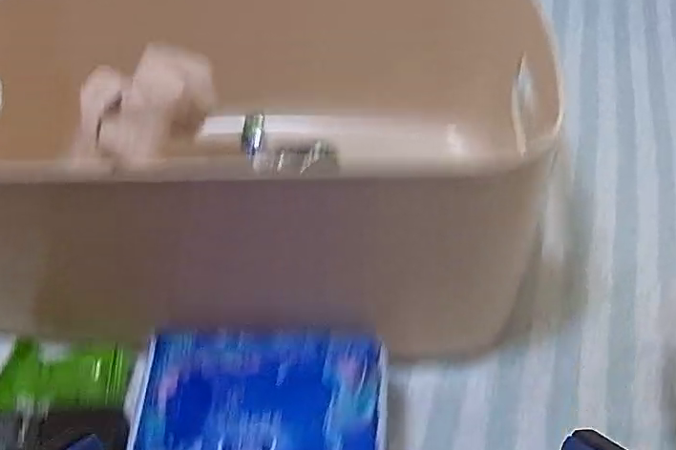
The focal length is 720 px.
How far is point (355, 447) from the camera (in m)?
0.246
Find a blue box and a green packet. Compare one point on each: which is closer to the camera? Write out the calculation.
Blue box: at (256, 423), depth ≈ 25.1 cm
Green packet: at (55, 371), depth ≈ 29.7 cm
Depths: 25.1 < 29.7
Answer: blue box
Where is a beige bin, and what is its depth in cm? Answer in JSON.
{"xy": [213, 252], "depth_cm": 25.6}
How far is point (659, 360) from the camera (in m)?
0.299
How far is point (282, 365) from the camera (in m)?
0.268
